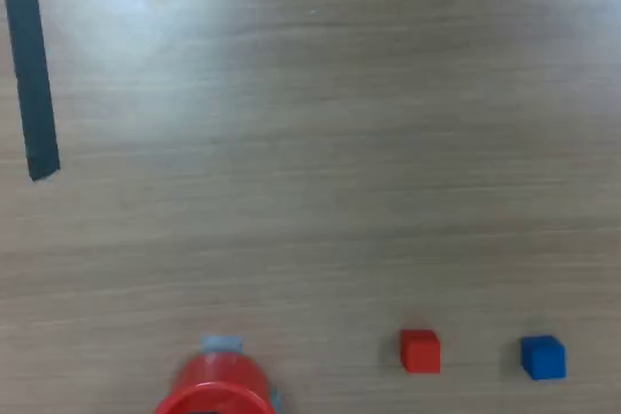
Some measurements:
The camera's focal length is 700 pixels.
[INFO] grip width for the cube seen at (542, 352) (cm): 3.2
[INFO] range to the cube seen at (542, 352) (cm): 53.9
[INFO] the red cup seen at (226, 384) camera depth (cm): 48.9
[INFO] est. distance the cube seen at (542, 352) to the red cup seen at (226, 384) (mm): 242
